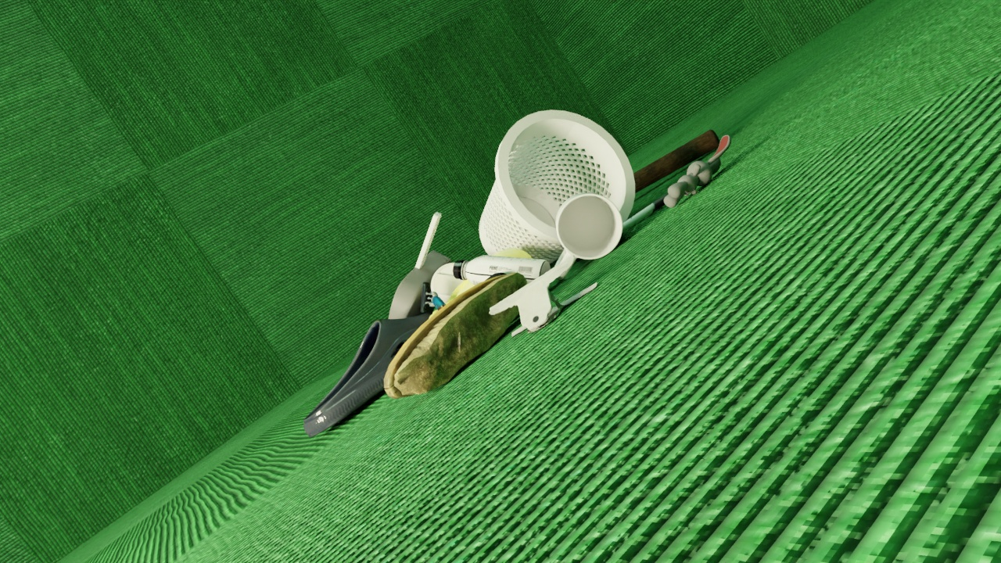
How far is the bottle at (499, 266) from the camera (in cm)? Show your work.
Edges: (453, 271), (549, 264)
True size ≈ 11.5 cm
Size in pixels = √((549 − 453)² + (271 − 264)²) = 96 px
Focal length ≈ 720 px
Depth = focal length × true size / size in pixels = 720 × 11.5 / 96 = 86.2 cm
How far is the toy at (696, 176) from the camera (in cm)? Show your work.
Edges: (662, 200), (730, 143)
True size ≈ 10.1 cm
Size in pixels = √((730 − 662)² + (200 − 143)²) = 89 px
Depth = focal length × true size / size in pixels = 720 × 10.1 / 89 = 81.7 cm
